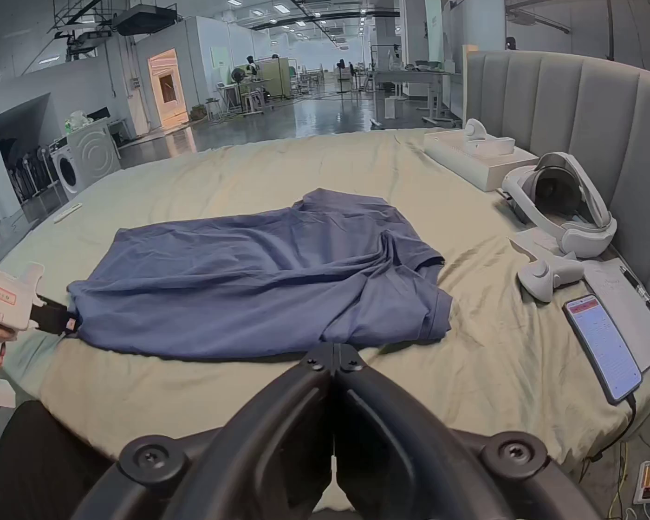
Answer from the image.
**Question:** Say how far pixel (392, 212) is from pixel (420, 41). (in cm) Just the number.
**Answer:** 590.1

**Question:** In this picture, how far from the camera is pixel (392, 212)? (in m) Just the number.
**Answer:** 0.458

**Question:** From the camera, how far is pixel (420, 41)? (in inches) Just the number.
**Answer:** 155.0

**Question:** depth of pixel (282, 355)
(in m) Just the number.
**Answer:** 0.282

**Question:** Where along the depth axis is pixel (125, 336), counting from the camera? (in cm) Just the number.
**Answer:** 29.7

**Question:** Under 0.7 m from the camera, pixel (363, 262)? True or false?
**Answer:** true

